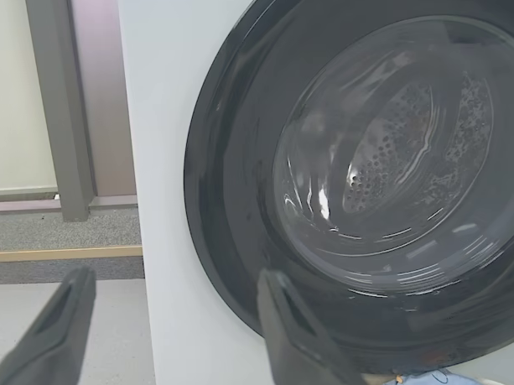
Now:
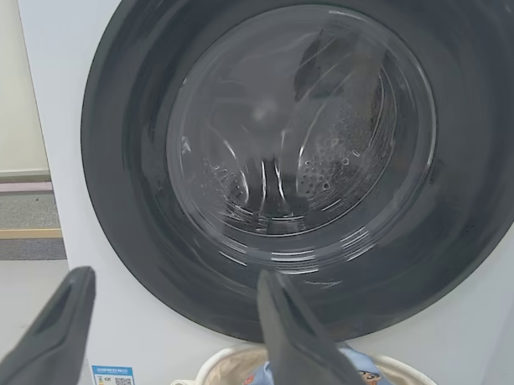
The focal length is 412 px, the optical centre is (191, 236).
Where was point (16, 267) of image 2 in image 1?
[28, 291]
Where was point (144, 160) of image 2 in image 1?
[246, 172]
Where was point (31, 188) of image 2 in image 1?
[35, 206]
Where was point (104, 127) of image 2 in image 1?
[212, 135]
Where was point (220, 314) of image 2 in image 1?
hidden
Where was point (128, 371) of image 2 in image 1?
out of view
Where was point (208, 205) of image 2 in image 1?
[304, 221]
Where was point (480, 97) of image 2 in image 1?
out of view
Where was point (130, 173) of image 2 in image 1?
[232, 186]
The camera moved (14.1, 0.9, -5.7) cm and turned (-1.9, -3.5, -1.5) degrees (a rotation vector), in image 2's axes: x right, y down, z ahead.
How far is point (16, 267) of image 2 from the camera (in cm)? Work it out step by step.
In image 1: (28, 291)
Lens distortion: small
Without the rotation = (28, 291) rotated by (1.9, 3.5, 1.5) degrees = (56, 272)
Disparity in x = 56 - 16 = 40 px
Pixels from centre = 56 - 191 = -135 px
Depth = (focal length * move right - pixels from centre * move ahead) / disparity = (412 * 14.1 - (-135) * (-5.7)) / 40 = (5809.2 - 769.5) / 40 = 5039.7 / 40 = 126.0 cm
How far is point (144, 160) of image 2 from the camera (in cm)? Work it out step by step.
In image 1: (246, 172)
Lens distortion: small
Without the rotation = (246, 172) rotated by (1.9, 3.5, 1.5) degrees = (274, 159)
Disparity in x = 274 - 144 = 130 px
Pixels from centre = 274 - 191 = 83 px
Depth = (focal length * move right - pixels from centre * move ahead) / disparity = (412 * 14.1 - 83 * (-5.7)) / 130 = (5809.2 - (-473.1)) / 130 = 6282.3 / 130 = 48.3 cm
